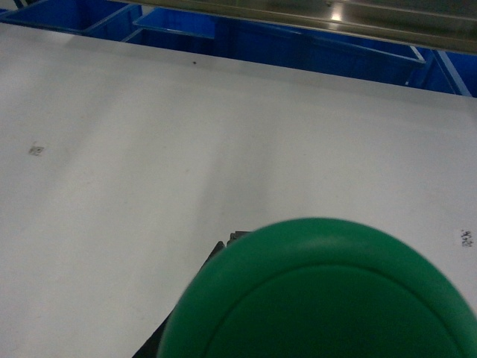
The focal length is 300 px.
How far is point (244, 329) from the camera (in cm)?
6.2
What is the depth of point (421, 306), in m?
0.060
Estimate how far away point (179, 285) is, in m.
0.248
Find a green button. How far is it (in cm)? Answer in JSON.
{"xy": [320, 294], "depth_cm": 6.2}
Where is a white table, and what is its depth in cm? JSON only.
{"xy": [187, 127], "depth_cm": 35.6}
